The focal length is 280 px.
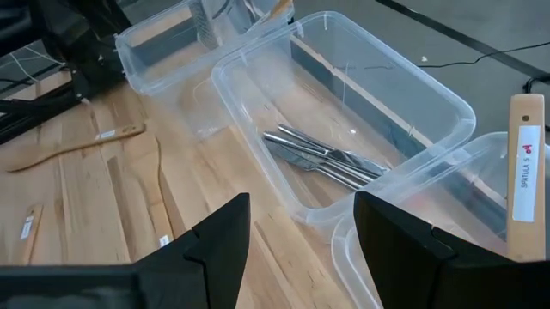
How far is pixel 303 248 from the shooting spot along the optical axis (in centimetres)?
35.6

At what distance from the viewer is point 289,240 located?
1.201 ft

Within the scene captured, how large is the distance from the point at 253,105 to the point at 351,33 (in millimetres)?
211

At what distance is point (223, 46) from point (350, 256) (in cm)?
30.9

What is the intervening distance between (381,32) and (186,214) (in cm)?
190.2

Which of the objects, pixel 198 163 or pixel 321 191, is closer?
pixel 321 191

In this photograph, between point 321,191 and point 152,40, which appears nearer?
point 321,191

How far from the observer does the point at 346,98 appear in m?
0.47

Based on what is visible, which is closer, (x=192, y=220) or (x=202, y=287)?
(x=202, y=287)

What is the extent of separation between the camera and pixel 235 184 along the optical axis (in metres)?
0.43

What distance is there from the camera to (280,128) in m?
0.47

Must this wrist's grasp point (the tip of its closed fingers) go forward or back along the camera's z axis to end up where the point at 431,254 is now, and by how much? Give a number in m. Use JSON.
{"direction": "back", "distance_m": 0.048}

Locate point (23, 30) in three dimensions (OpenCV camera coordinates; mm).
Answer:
(-815, -398, 884)

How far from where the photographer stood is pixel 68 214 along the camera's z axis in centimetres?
46.5

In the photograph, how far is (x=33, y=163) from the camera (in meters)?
0.55

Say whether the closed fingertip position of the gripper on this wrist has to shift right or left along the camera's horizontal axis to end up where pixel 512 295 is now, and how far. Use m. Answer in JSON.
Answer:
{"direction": "right", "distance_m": 0.026}

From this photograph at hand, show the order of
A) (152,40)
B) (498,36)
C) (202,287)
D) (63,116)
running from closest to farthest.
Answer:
(202,287) → (63,116) → (152,40) → (498,36)

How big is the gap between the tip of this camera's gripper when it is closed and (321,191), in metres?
0.29

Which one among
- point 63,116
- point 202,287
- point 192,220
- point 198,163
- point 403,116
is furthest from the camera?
point 63,116

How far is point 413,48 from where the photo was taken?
1.71 meters

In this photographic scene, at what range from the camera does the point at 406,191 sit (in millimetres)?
223

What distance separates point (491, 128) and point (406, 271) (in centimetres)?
160.3

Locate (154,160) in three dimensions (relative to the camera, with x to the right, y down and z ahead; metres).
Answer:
(-0.220, 0.009, 0.494)

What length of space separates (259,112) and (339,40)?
0.19 meters

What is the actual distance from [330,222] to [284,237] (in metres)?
0.16

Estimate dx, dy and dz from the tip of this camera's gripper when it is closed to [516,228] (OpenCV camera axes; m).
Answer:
(0.170, 0.038, 0.100)

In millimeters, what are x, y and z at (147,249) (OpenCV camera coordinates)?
(-189, 136, 400)
